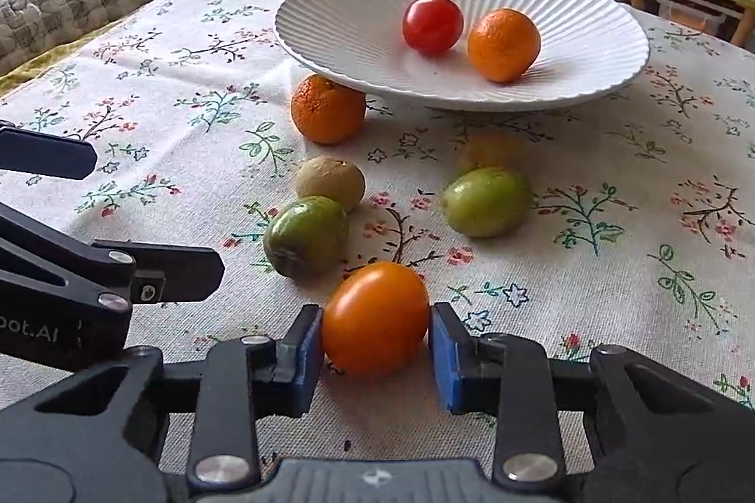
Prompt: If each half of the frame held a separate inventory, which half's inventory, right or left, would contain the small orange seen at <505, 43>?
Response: Right

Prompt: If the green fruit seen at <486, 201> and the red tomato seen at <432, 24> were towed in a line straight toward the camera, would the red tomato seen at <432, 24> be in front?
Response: No

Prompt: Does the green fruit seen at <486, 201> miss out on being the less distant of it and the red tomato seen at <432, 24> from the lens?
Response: No

